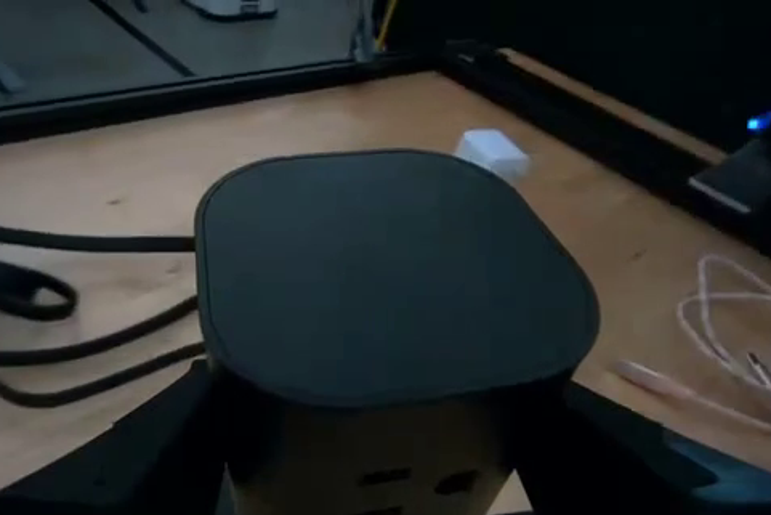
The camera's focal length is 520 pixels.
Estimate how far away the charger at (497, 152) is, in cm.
40.8
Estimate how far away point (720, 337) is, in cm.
33.0
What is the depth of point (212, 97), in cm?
44.1
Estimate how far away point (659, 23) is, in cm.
85.7
